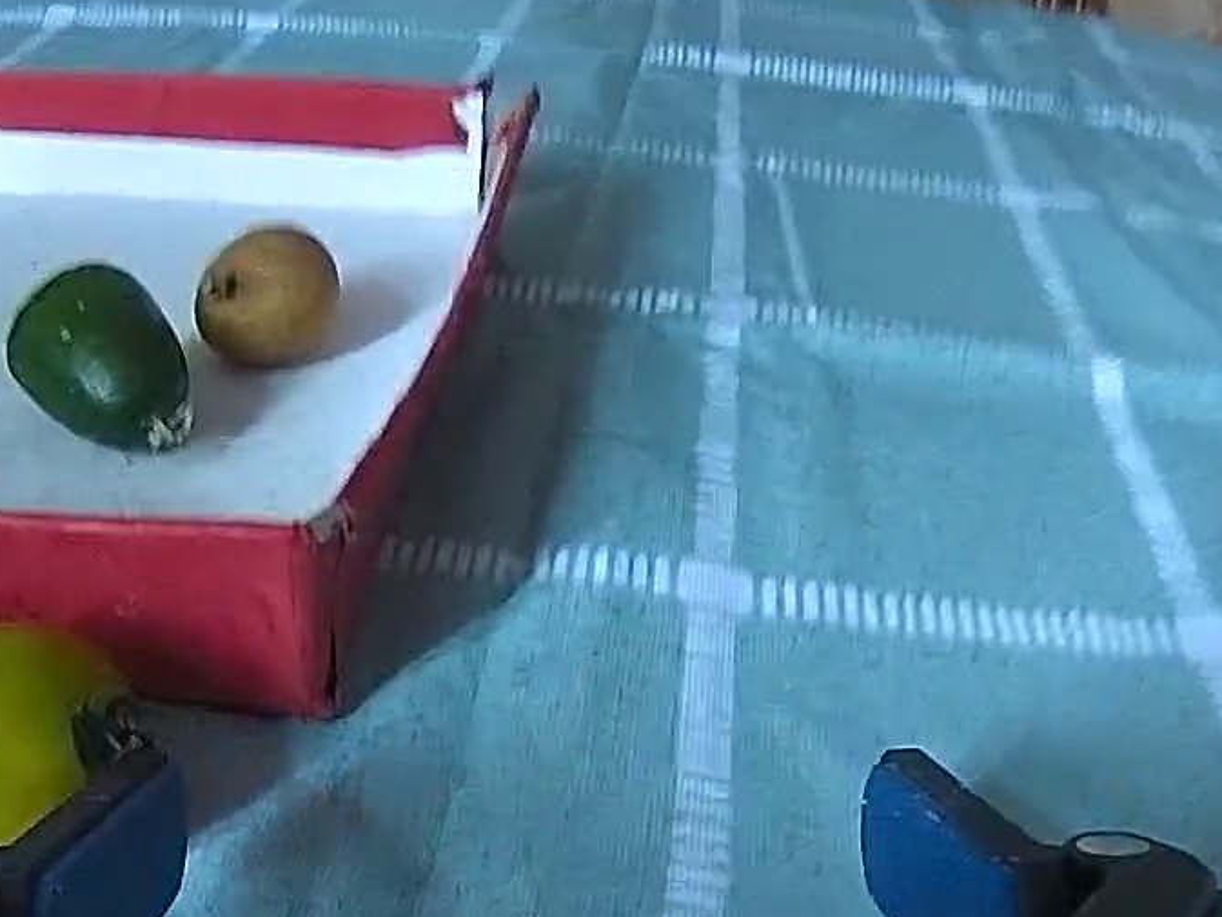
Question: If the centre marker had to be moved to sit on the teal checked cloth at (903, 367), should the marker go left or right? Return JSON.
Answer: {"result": "right"}

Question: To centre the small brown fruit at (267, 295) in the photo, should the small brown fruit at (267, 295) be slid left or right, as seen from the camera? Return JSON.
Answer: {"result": "right"}

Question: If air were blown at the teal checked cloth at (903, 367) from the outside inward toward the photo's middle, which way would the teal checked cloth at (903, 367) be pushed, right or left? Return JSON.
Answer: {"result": "left"}

